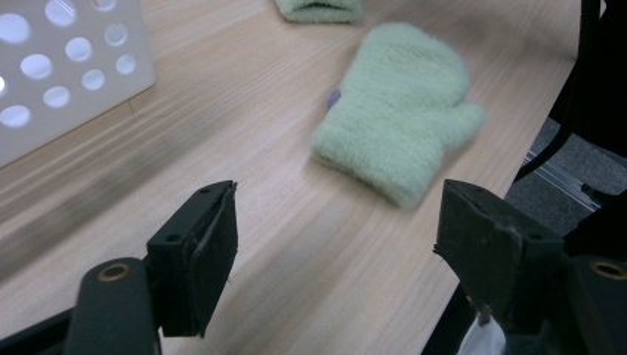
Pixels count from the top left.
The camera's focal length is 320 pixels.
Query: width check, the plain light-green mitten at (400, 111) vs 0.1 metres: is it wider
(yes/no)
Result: No.
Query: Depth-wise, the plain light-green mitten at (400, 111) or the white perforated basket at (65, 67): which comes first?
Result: white perforated basket
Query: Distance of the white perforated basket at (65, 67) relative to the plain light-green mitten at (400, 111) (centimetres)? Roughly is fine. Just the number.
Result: 14
